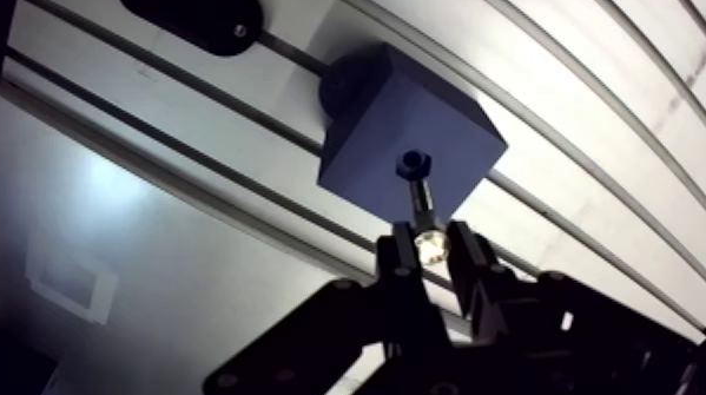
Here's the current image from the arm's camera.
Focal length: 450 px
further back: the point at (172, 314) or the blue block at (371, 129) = point at (172, 314)
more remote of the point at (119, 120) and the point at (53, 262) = point at (53, 262)
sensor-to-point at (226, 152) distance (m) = 0.31
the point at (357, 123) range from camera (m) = 0.22
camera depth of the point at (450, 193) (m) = 0.24
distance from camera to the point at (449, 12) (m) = 0.26
